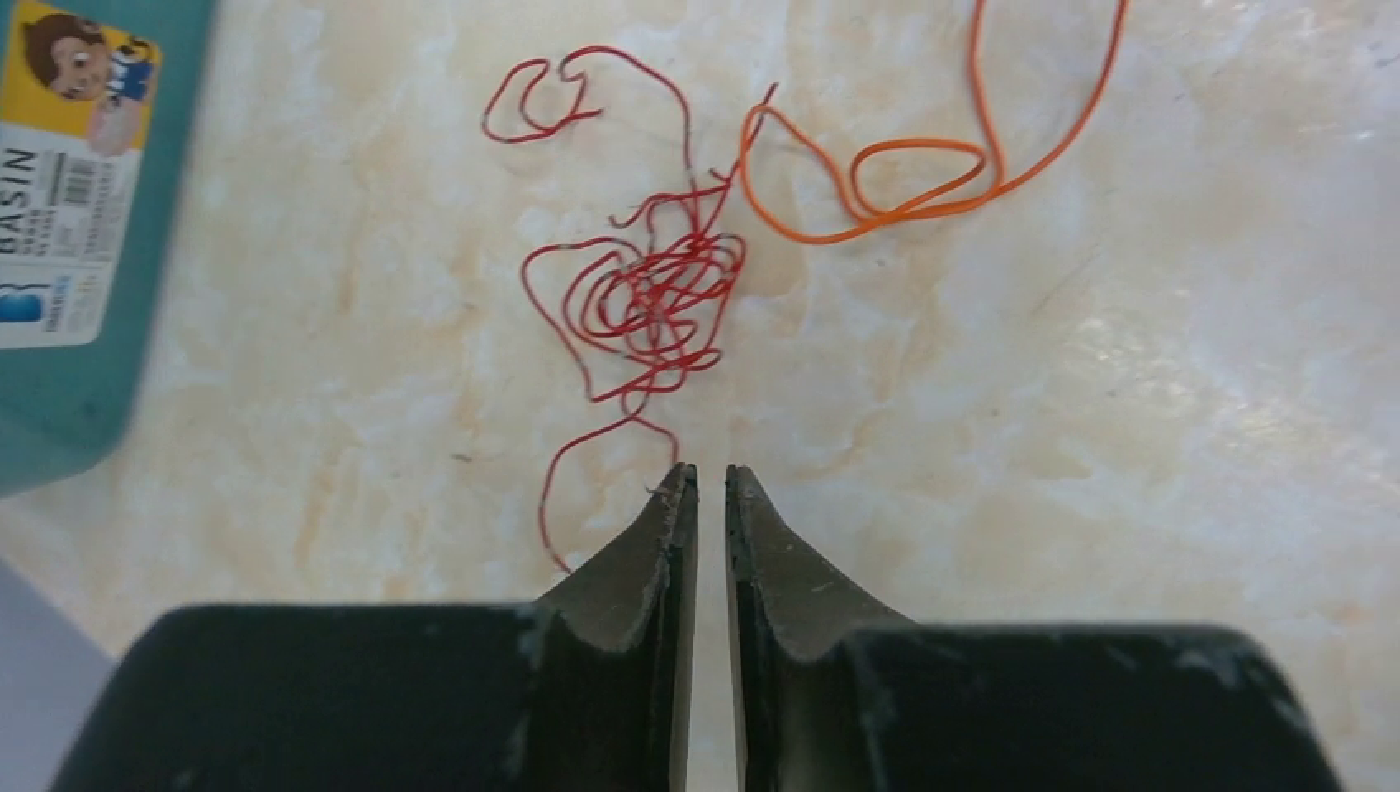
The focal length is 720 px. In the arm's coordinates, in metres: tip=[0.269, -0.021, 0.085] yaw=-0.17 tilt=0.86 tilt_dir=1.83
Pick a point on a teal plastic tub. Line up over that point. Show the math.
Teal plastic tub: pixel (104, 56)
Where the gripper would land: (817, 437)
Error right in the picture ≈ -0.246 m
Error up in the picture ≈ 0.127 m
Picture right, in the arm's axes = (cos(yaw), sin(yaw)) = (cos(-0.17), sin(-0.17)) = (0.986, -0.169)
Picture up, in the arm's axes = (-sin(yaw), cos(yaw)) = (0.169, 0.986)
Move = error right × picture right + error up × picture up = -0.246 × (0.986, -0.169) + 0.127 × (0.169, 0.986) = (-0.221, 0.167) m
Goal = tip + move = (0.269, -0.021) + (-0.221, 0.167) = (0.048, 0.146) m
Distance to move = √((-0.221)² + 0.167²) = 0.277 m
Lined up already (within 0.02 m)? 0.277 ≥ 0.02, so no
